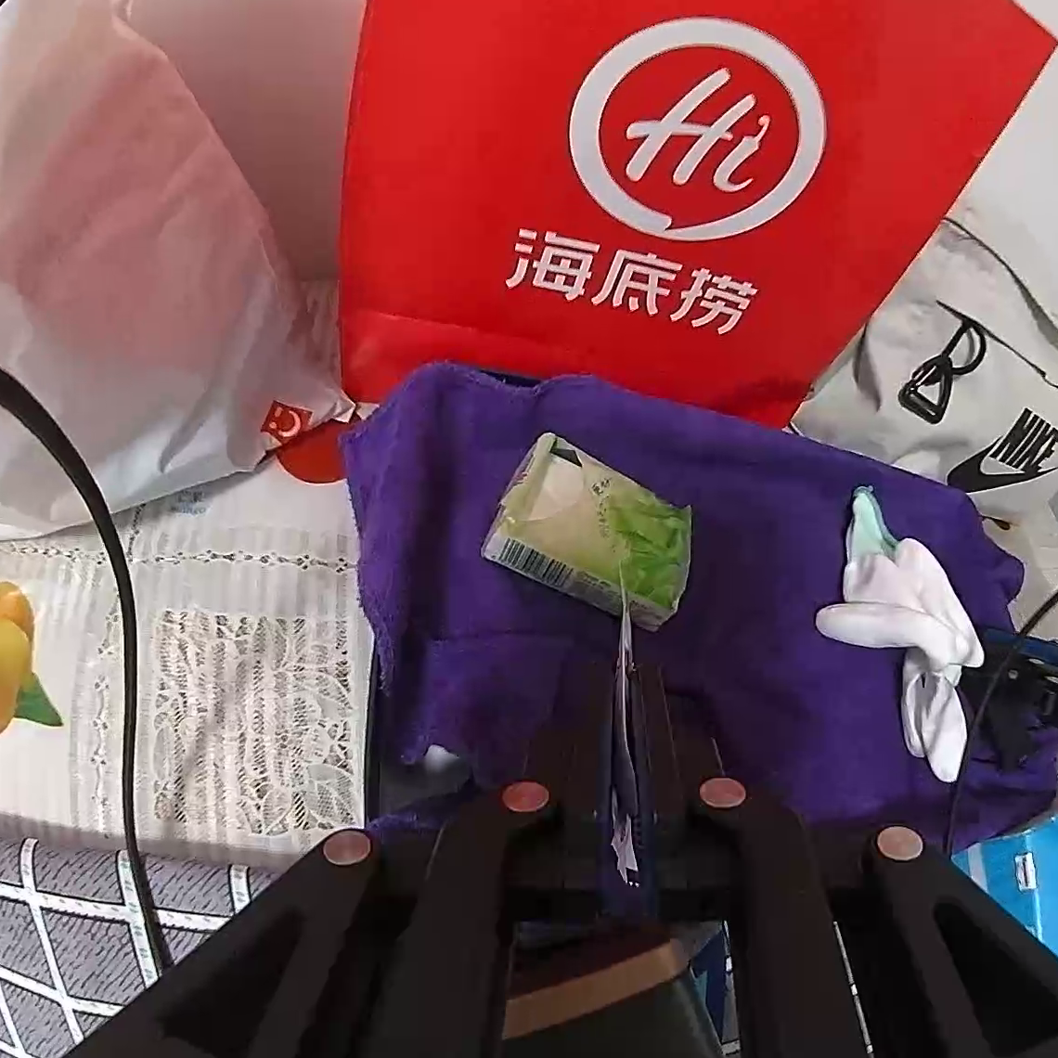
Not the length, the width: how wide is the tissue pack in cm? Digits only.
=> 5.4
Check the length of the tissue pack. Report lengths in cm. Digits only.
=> 7.8
